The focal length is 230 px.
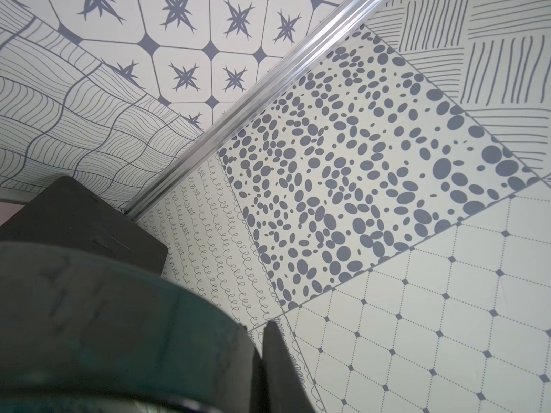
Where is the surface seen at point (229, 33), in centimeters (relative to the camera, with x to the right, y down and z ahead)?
(-7.0, -24.1, 33.5)

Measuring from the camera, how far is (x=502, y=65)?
1.024ft

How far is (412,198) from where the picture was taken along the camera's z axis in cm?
32.4

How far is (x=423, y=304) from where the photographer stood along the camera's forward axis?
0.300 m

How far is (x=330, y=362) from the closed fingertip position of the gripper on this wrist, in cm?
29.0

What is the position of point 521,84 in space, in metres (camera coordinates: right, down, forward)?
(0.288, -0.135, 0.301)

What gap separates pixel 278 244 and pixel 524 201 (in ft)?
0.967

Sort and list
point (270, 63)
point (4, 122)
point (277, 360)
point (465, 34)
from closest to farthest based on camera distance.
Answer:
point (277, 360)
point (4, 122)
point (465, 34)
point (270, 63)

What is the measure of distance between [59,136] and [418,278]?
54.0cm

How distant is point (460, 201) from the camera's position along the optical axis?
0.995 feet

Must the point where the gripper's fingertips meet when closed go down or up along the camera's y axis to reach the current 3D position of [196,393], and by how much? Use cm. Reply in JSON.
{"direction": "up", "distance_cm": 1.6}

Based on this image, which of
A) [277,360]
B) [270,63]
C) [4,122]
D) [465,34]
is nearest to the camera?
[277,360]

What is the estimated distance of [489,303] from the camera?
0.278 metres

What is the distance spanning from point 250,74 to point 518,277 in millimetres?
442

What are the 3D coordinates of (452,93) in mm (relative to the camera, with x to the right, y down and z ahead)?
(231, -140, 329)

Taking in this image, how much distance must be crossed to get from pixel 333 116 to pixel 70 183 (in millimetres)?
459

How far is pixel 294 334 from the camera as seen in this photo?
1.166ft

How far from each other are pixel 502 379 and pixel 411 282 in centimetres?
10.9

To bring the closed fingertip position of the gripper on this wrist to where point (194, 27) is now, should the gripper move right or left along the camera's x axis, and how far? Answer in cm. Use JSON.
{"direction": "left", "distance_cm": 10.4}

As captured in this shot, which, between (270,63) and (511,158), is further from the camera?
(270,63)

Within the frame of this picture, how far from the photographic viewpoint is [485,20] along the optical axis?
330 millimetres

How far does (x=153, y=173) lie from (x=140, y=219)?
0.133 meters

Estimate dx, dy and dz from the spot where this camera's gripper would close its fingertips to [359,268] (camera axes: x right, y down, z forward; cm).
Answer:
(12.3, 3.1, 23.9)

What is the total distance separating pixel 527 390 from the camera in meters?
0.258

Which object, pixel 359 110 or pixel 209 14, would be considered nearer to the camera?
pixel 209 14

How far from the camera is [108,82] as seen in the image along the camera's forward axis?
30.0 cm

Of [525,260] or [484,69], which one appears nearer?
[525,260]
